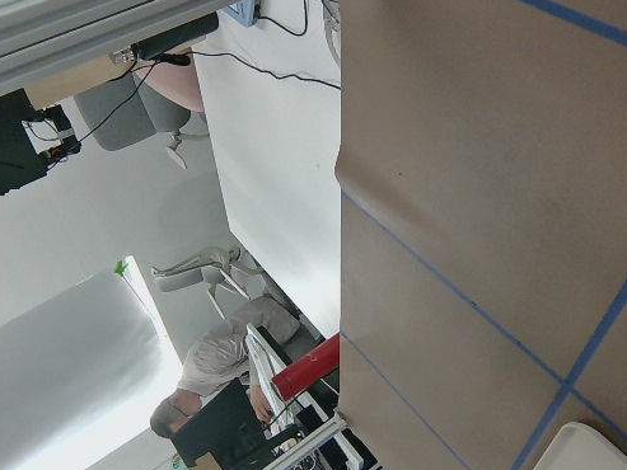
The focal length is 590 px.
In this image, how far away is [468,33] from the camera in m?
0.531

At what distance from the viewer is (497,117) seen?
1.819 ft

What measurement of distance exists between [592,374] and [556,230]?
174 mm

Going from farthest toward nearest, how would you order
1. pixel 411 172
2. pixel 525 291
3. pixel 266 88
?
pixel 266 88
pixel 411 172
pixel 525 291

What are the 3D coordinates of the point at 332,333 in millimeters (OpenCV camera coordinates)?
(49, 255, 1531)

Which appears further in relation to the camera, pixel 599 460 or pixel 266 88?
pixel 266 88

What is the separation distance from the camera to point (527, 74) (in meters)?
0.502

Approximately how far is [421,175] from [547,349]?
0.241 m

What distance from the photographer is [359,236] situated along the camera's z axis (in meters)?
0.913

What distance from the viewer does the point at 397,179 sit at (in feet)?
2.449

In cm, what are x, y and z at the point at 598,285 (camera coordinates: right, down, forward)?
(26.5, 4.7, 56.0)

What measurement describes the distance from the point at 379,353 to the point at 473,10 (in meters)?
0.700

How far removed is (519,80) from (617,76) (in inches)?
3.53

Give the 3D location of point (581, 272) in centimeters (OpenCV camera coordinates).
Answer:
(25.4, 3.5, 56.9)

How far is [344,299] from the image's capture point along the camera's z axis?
1092 mm

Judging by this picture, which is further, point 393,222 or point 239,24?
point 239,24

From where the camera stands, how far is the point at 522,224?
0.602 meters

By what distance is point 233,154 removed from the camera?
1501 millimetres

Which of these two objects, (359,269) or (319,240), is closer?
(359,269)

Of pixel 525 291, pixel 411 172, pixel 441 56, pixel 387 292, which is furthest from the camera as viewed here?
pixel 387 292

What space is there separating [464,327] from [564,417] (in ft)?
0.512

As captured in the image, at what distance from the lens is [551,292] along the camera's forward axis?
0.619m

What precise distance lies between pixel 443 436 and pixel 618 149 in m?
0.698
